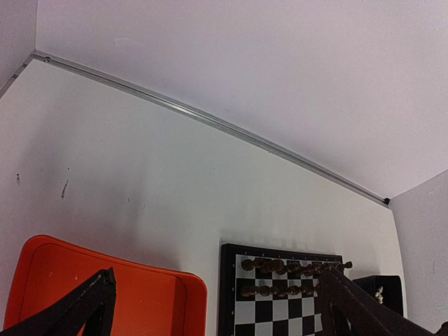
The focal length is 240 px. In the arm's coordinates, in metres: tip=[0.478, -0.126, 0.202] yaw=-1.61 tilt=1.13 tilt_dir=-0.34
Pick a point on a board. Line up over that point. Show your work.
Board: at (257, 315)
Where the gripper would land: (127, 293)
Gap right in the picture ≈ 0.170 m
Gap up in the picture ≈ -0.021 m
Picture right, in the arm's axes = (cos(yaw), sin(yaw)) = (cos(-1.61), sin(-1.61)) = (-0.039, -0.999)
Picture up, in the arm's axes = (-sin(yaw), cos(yaw)) = (0.999, -0.039)
Move = gap right · picture right + gap up · picture up = 0.170 · (-0.039, -0.999) + (-0.021) · (0.999, -0.039) = (-0.028, -0.169) m
New position = tip + move = (0.478, -0.126) + (-0.028, -0.169) = (0.450, -0.295) m
Distance to move = √((-0.028)² + (-0.169)²) = 0.171 m
Lined up already (within 0.02 m)? 0.171 ≥ 0.02, so no
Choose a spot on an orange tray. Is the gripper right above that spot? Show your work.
Orange tray: at (162, 302)
Where the gripper would land: (127, 293)
Gap right in the picture ≈ 0.042 m
Gap up in the picture ≈ -0.006 m
Picture right, in the arm's axes = (cos(yaw), sin(yaw)) = (cos(-1.61), sin(-1.61)) = (-0.039, -0.999)
Picture up, in the arm's axes = (-sin(yaw), cos(yaw)) = (0.999, -0.039)
Move = gap right · picture right + gap up · picture up = 0.042 · (-0.039, -0.999) + (-0.006) · (0.999, -0.039) = (-0.008, -0.042) m
New position = tip + move = (0.478, -0.126) + (-0.008, -0.042) = (0.470, -0.168) m
Distance to move = √((-0.008)² + (-0.042)²) = 0.043 m
Lined up (within 0.02 m)? 0.043 ≥ 0.02, so no
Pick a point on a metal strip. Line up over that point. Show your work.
Metal strip: at (99, 76)
Where the gripper would land: (127, 293)
Gap right in the picture ≈ -0.121 m
Gap up in the picture ≈ 0.319 m
Picture right, in the arm's axes = (cos(yaw), sin(yaw)) = (cos(-1.61), sin(-1.61)) = (-0.039, -0.999)
Picture up, in the arm's axes = (-sin(yaw), cos(yaw)) = (0.999, -0.039)
Move = gap right · picture right + gap up · picture up = -0.121 · (-0.039, -0.999) + 0.319 · (0.999, -0.039) = (0.323, 0.108) m
New position = tip + move = (0.478, -0.126) + (0.323, 0.108) = (0.801, -0.018) m
Distance to move = √(0.323² + 0.108²) = 0.341 m
Lined up already (within 0.02 m)? 0.341 ≥ 0.02, so no
